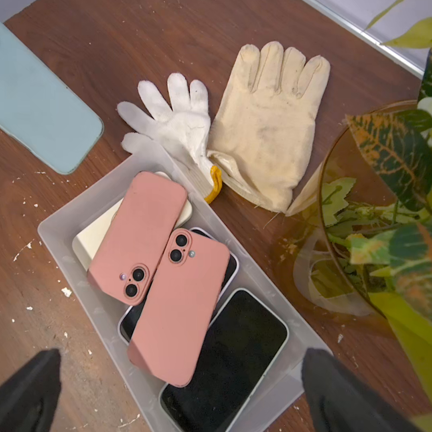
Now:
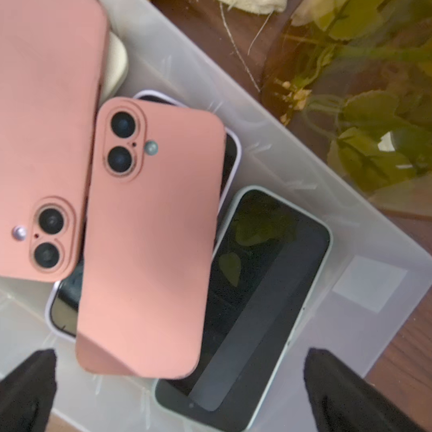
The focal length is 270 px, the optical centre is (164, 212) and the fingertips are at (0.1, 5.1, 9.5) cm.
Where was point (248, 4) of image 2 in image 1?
[266, 206]
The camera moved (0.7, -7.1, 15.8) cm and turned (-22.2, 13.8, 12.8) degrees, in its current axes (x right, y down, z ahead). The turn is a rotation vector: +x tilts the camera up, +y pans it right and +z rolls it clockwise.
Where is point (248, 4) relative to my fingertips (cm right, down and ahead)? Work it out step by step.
Match in image 1: (266, 206)
Lens distortion: small, but non-square pixels can throw off triangulation
Estimated depth ≈ 18.1 cm
Right of the camera ≈ 5.6 cm
Down from the camera ≈ -13.0 cm
Offset = (right, down, depth) - fingertips = (5.6, -13.0, 18.1) - (0.1, 5.1, 9.5) = (5.5, -18.1, 8.6) cm
Between the fingers? no
